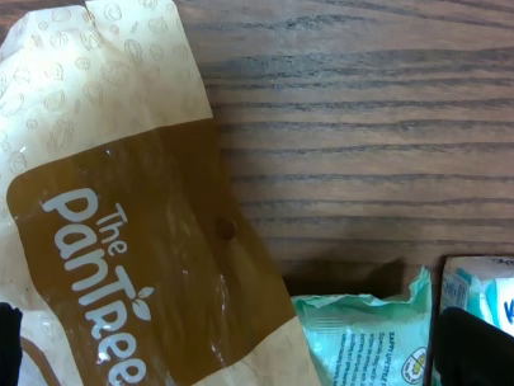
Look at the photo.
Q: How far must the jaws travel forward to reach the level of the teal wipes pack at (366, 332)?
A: About 0.026 metres
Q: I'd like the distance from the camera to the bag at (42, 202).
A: About 0.107 metres
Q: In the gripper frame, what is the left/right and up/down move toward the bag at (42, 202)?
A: Left 0.051 metres, up 0.020 metres
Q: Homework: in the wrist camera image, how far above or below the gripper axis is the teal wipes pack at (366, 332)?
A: Down 0.028 metres
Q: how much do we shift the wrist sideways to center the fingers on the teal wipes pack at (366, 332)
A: Right 0.041 metres
